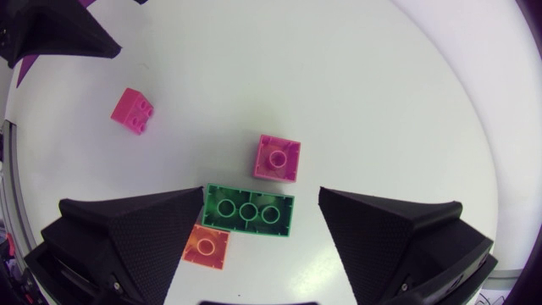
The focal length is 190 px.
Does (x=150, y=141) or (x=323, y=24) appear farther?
(x=323, y=24)

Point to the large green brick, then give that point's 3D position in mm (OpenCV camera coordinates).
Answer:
(250, 211), at (-10, 50, 134)

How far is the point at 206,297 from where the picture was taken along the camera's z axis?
123mm

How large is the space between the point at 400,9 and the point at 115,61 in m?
0.601

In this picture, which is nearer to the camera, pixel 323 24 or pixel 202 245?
pixel 202 245

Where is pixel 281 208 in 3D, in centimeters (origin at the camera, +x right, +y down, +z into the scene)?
(1.3, 4.9, 13.8)

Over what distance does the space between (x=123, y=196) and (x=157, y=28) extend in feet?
0.676

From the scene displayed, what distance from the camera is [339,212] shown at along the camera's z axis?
3.35 inches

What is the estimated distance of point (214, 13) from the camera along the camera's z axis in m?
0.207

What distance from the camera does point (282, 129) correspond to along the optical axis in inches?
6.80

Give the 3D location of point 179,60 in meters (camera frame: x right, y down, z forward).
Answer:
(-0.090, -0.088, 0.181)

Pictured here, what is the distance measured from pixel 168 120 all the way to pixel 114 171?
0.075m

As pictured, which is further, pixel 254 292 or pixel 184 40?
pixel 184 40

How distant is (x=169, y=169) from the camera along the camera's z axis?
151 mm

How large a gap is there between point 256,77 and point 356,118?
0.368ft

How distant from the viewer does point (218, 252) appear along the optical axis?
121 mm

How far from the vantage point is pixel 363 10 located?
0.851 feet

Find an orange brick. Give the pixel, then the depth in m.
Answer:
(207,246), 0.122 m

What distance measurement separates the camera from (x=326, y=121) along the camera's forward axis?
0.181 metres
